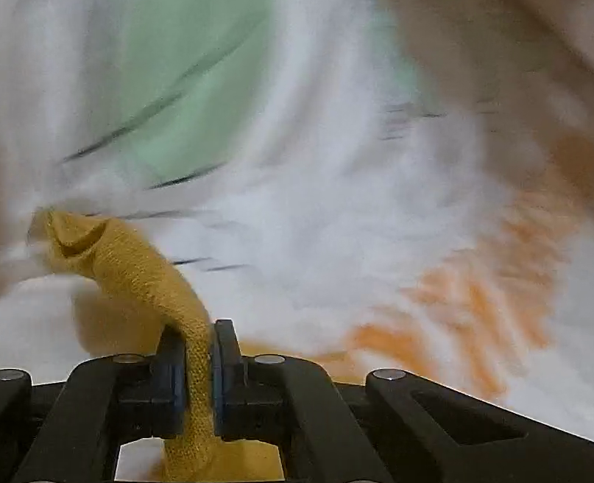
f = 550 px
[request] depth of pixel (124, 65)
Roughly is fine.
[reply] 19cm
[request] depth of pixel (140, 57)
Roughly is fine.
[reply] 19cm
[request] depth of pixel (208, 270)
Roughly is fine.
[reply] 24cm
